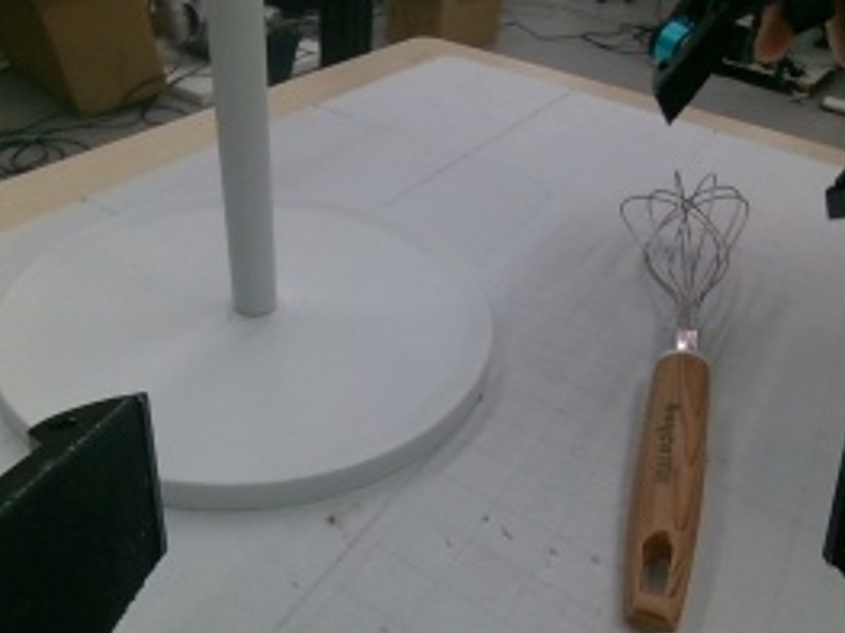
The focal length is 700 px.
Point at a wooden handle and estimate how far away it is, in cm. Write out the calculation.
Pixel: (673, 457)
Edges: (635, 486), (702, 495)
Apparent size = √((702 − 635)² + (495 − 486)²) = 68 px
Actual size ≈ 2.2 cm
Depth = focal length × actual size ÷ apparent size = 700 × 2.2 ÷ 68 = 22.6 cm
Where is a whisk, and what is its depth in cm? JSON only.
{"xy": [685, 226], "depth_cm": 42.9}
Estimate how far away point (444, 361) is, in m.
0.291
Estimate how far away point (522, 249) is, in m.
0.389
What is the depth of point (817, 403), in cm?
30.9
